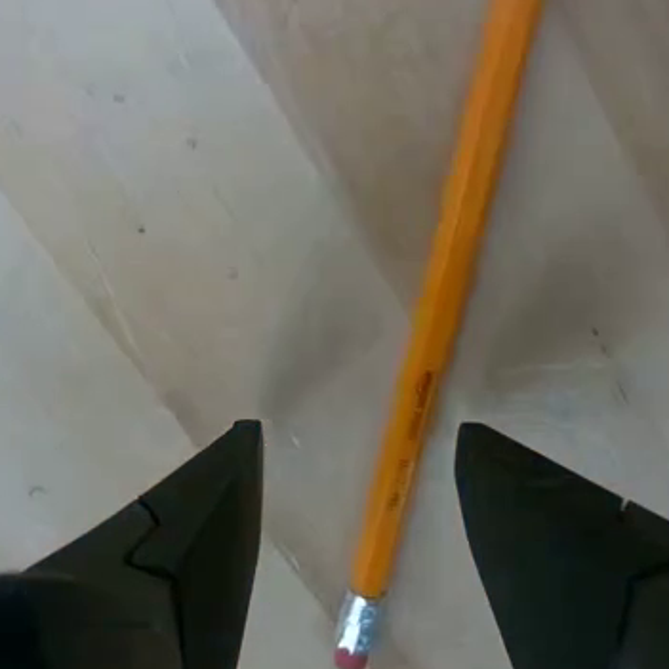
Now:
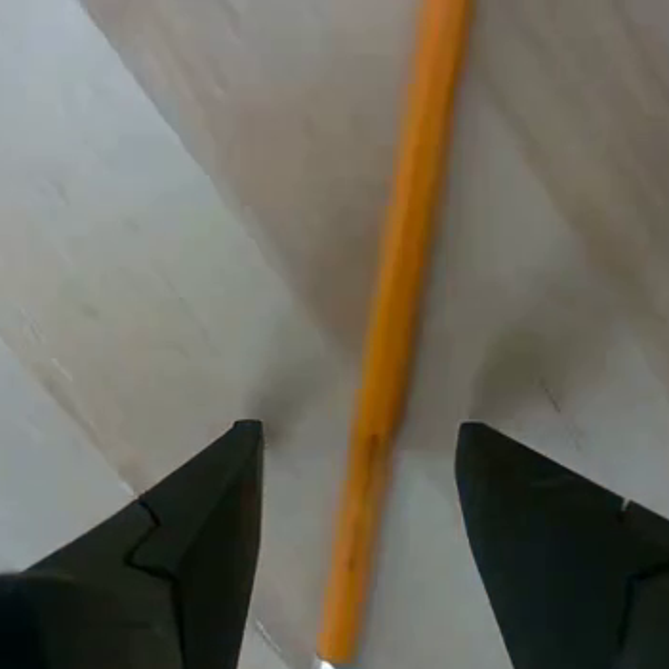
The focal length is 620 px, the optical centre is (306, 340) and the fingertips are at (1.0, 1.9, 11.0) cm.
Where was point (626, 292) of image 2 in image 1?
out of view
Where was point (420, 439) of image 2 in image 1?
[468, 377]
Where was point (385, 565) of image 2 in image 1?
[424, 503]
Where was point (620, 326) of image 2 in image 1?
out of view
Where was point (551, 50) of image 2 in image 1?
out of view
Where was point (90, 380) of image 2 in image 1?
[139, 302]
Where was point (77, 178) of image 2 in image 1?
[140, 88]
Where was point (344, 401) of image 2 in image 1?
[394, 337]
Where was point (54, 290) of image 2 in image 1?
[107, 209]
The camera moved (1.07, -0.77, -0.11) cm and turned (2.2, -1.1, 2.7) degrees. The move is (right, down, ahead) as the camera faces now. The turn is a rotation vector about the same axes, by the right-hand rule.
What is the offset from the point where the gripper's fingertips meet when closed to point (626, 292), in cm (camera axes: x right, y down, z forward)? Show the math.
In image 1: out of view, so can't triangulate
Estimated depth ~ 10.2 cm
Right of the camera = (x - centre x) * depth / focal length = (626 - 306) * 10.2 / 620 = 5.3 cm
Down from the camera = (y - centre y) * depth / focal length = (292 - 340) * 10.2 / 620 = -0.8 cm
Offset = (right, down, depth) - fingertips = (5.3, -0.8, 10.2) - (1.0, 1.9, 11.0) = (4.3, -2.7, -0.8) cm
Between the fingers? no
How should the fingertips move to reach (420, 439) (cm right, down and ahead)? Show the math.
In image 1: (468, 377)
Lens distortion: small
With the camera's turn undone = (468, 377) rotated by (-2.2, 1.1, -2.7) degrees = (483, 393)
Parallax in x = 483 - 420 = 63 px
Pixels from centre = 483 - 306 = 177 px
Depth = (focal length * move right - pixels from centre * move ahead) / parallax = (620 * 1.07 - 177 * (-0.11)) / 63 = (663.4 - (-19.47)) / 63 = 682.87 / 63 = 10.8 cm
Right of the camera = (x - centre x) * depth / focal length = (420 - 306) * 10.8 / 620 = 2.0 cm
Down from the camera = (y - centre y) * depth / focal length = (439 - 340) * 10.8 / 620 = 1.7 cm
Offset = (right, down, depth) - fingertips = (2.0, 1.7, 10.8) - (1.0, 1.9, 11.0) = (1.0, -0.2, -0.2) cm
Between the fingers? yes
